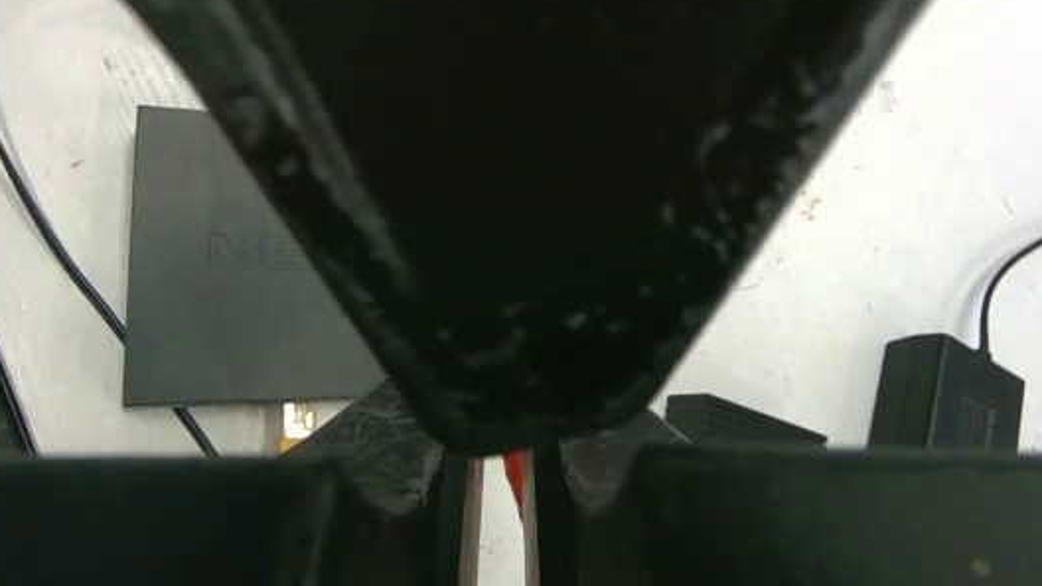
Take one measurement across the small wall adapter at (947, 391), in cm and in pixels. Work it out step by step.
Physical span ≈ 6.9 cm
Endpoints: (880, 390), (1024, 393)
Span in pixels = √((1024 - 880)² + (393 - 390)²) = 144 px
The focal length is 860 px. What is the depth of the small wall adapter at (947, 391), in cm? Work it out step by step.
Distance = focal length × physical span / span in pixels = 860 × 6.9 / 144 = 41.2 cm
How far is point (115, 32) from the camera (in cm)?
31.3
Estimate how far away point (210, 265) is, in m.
0.281
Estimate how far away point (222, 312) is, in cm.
27.9
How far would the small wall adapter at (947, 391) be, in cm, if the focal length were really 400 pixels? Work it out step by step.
Distance = focal length × physical span / span in pixels = 400 × 6.9 / 144 = 19.2 cm
